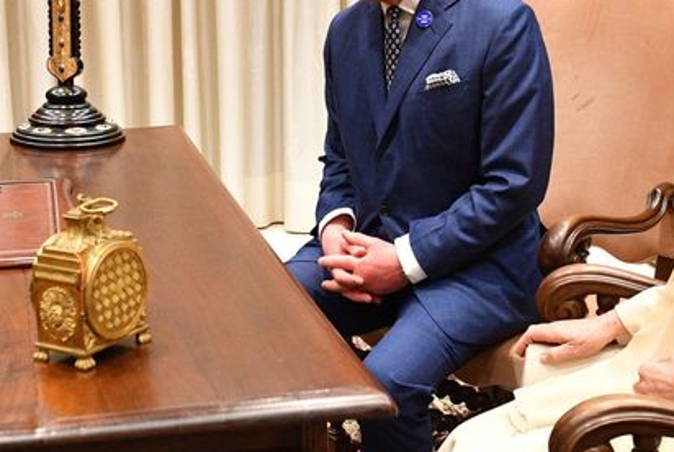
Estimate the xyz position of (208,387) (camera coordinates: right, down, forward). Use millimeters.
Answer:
(-167, 209, 1832)

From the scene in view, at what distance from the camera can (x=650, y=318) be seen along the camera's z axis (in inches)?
99.5

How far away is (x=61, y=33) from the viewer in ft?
11.2

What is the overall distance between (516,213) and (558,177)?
21.8 inches

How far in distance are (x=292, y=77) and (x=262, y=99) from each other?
15 centimetres

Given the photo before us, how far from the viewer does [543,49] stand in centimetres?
303

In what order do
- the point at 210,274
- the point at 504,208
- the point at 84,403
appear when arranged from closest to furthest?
1. the point at 84,403
2. the point at 210,274
3. the point at 504,208

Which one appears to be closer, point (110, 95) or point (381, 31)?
point (381, 31)

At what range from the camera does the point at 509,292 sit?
3.06m

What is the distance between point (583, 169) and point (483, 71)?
22.7 inches

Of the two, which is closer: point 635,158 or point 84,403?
point 84,403

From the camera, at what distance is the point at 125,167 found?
3.13 metres

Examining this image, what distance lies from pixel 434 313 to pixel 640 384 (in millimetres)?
788

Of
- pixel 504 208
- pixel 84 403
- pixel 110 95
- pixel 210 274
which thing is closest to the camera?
pixel 84 403

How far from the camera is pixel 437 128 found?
305 centimetres

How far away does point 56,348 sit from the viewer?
1897mm

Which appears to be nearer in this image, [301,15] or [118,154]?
[118,154]

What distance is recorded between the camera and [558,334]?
8.75 ft

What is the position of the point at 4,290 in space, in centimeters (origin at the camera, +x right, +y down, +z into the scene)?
(-53, 10, 221)

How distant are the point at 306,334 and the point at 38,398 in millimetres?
429

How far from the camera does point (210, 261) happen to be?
241 cm

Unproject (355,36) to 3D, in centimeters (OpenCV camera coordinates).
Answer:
(4, -42, 322)

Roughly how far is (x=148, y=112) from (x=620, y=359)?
3559mm
